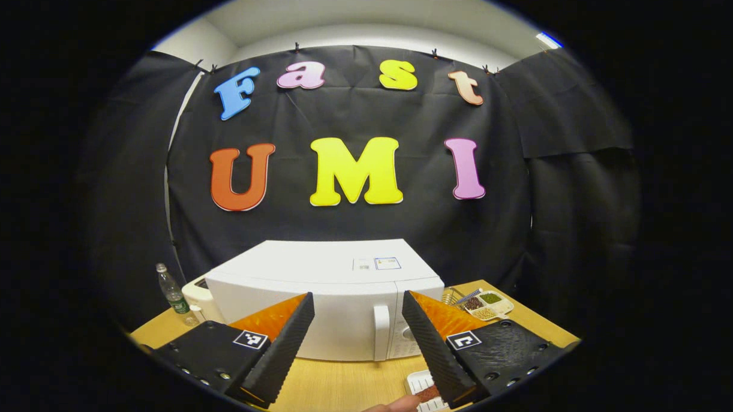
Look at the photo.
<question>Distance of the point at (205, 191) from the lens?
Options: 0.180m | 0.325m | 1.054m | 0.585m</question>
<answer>0.585m</answer>
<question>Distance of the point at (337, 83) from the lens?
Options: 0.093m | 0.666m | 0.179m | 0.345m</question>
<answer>0.666m</answer>
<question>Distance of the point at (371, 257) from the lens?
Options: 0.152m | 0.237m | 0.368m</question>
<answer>0.368m</answer>
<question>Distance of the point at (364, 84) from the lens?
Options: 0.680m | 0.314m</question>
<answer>0.680m</answer>
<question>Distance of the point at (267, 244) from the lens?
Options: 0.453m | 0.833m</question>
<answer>0.453m</answer>
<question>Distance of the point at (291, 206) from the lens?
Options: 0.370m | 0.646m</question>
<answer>0.646m</answer>
